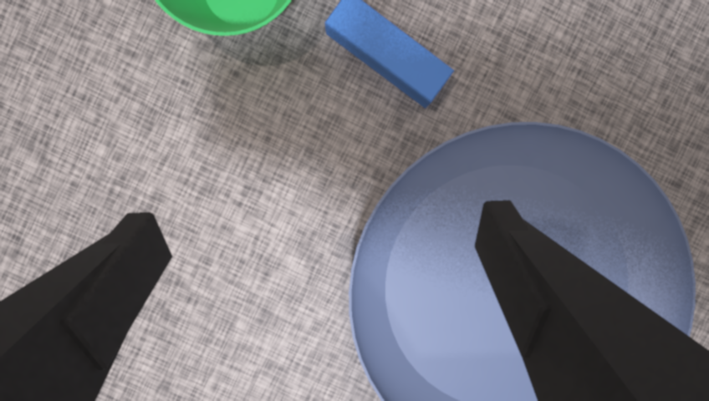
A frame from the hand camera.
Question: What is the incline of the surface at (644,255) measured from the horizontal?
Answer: 34°.

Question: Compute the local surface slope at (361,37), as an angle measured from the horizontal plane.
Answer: 0°.

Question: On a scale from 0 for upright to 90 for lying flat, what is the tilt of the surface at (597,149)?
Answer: 36°.

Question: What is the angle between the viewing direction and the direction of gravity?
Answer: 2°.

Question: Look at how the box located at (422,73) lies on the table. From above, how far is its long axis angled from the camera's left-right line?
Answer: 36°.

